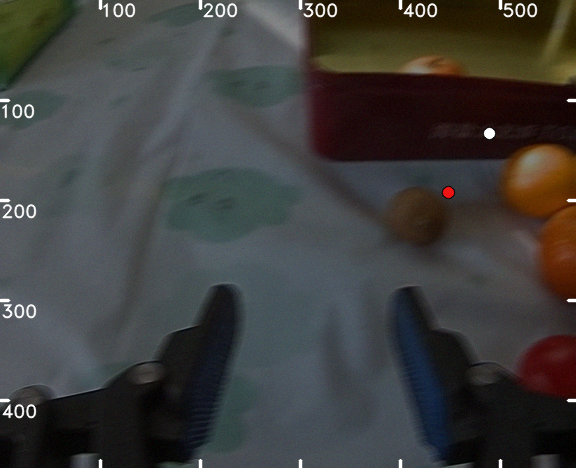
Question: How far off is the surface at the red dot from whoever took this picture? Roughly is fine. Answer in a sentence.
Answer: The camera sees the surface at the red dot at a depth of 186 mm.

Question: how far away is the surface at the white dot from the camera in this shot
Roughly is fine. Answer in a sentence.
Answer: Relative to the camera, the surface at the white dot sits at a depth of 180 mm.

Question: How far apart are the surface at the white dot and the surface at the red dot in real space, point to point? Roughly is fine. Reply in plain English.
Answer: Straight-line distance, the surface at the white dot to the surface at the red dot: 37 mm.

